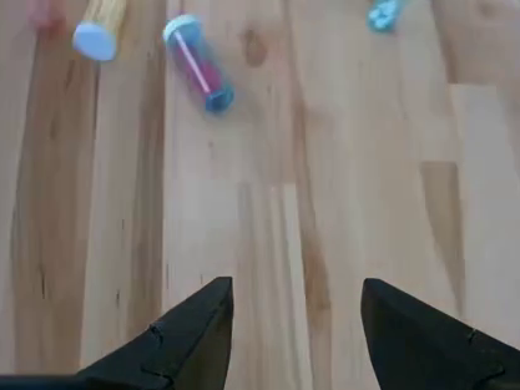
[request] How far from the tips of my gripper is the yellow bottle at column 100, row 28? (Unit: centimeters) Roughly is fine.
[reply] 24 cm
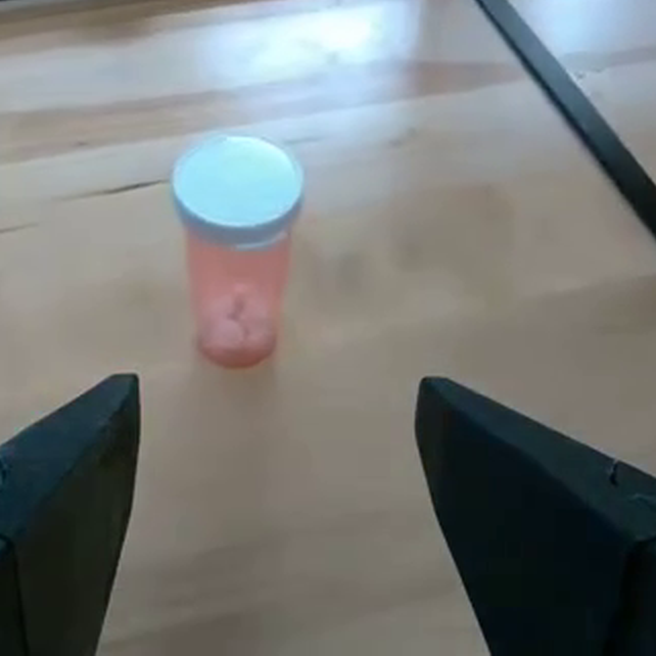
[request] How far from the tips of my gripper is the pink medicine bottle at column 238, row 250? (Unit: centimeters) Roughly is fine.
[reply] 3 cm
